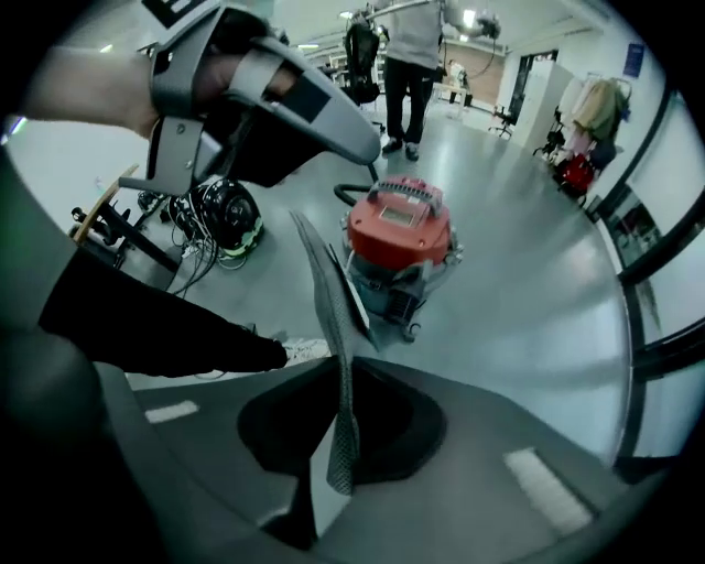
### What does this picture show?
It shows a fisheye view from a gripper of a room with a red and dark grey vacuum cleaner on the floor and a person standing behind it.

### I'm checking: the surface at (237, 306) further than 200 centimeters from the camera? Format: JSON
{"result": false}

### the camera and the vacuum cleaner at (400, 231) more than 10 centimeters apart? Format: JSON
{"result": true}

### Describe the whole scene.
A wide fisheye view shows an indoor room with a shiny grey floor, where a red and dark grey machine that looks like a vacuum cleaner stands in front of the gripper. A person in dark trousers stands behind it, and another person's arm reaches in from the left beside a grey device. There is a pile of cables and dark gear on the left, and clothes hang on a rack near the windows on the right.

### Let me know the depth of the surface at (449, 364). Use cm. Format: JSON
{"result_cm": 51.1}

